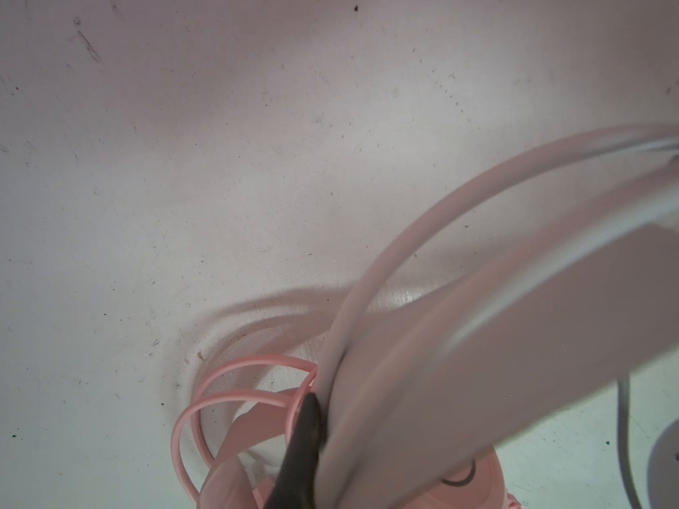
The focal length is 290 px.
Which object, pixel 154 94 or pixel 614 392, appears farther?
pixel 614 392

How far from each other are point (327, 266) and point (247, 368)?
0.102m

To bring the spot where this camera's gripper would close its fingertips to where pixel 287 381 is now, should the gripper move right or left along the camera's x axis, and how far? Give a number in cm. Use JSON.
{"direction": "left", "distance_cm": 3.6}

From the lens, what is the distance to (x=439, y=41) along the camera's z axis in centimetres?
15.7

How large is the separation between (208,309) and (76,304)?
10.0cm

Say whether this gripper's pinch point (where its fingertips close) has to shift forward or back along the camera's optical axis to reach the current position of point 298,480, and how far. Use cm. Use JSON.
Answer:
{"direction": "back", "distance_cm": 3.2}

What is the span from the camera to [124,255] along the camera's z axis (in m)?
0.191

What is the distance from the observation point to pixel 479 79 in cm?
16.3

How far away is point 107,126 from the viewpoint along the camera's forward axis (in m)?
0.167

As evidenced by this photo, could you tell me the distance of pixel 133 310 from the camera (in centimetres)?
20.4

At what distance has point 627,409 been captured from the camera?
23.6 cm

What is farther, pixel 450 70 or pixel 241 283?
pixel 241 283

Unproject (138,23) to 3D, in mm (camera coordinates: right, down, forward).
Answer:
(-112, -121, 152)

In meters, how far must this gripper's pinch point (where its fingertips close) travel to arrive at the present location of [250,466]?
0.202

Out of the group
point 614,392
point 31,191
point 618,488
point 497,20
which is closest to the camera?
point 497,20

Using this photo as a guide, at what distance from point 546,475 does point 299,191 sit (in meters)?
0.304

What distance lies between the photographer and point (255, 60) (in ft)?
0.519

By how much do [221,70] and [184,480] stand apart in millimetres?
277

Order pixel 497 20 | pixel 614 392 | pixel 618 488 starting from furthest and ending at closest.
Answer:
pixel 618 488 > pixel 614 392 > pixel 497 20

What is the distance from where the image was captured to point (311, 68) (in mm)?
160

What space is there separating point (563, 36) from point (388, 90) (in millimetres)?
95

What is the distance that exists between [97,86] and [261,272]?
0.142 metres

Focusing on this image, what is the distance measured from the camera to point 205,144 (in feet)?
0.560

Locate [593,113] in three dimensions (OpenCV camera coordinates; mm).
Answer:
(144, -76, 170)

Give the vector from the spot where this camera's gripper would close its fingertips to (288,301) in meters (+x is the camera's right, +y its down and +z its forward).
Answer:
(-0.031, -0.018, 0.108)

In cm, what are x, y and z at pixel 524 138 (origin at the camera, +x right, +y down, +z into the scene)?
(10.9, -6.4, 17.3)

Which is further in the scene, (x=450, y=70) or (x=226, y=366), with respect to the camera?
(x=226, y=366)
